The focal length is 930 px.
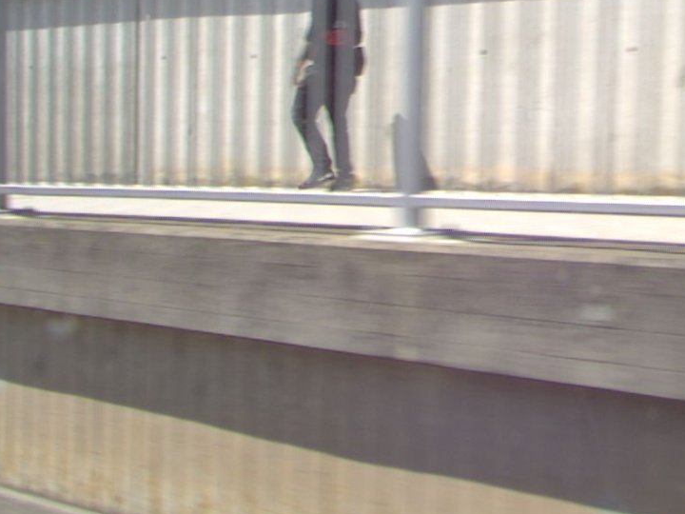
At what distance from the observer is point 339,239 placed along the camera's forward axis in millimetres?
3153

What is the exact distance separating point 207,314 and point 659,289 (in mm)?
1712

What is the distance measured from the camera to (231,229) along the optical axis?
371 cm

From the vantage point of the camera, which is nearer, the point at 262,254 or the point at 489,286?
the point at 489,286

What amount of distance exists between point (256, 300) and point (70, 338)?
4.06ft

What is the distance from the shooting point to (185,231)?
3.61 m

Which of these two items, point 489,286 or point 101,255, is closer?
point 489,286

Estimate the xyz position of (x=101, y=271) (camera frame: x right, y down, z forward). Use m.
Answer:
(-0.90, 0.05, 3.88)

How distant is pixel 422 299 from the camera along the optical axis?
278cm

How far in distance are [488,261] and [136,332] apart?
177 cm

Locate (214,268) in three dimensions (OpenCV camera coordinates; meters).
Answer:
(-0.42, 0.04, 3.42)

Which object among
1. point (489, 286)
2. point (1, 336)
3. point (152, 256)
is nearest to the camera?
point (489, 286)

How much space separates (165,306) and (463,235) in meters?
1.17

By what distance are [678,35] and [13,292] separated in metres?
4.21

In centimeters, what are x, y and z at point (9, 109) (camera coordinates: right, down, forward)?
(-148, -66, 462)

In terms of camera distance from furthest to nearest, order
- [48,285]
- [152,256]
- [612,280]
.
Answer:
1. [48,285]
2. [152,256]
3. [612,280]

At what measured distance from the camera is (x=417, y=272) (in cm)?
281

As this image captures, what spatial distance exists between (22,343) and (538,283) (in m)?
2.74

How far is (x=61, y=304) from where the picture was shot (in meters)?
4.07

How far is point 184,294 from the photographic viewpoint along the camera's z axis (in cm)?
353

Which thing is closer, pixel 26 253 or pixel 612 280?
pixel 612 280

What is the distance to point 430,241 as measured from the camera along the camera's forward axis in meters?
2.88

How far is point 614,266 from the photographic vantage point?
2.39m
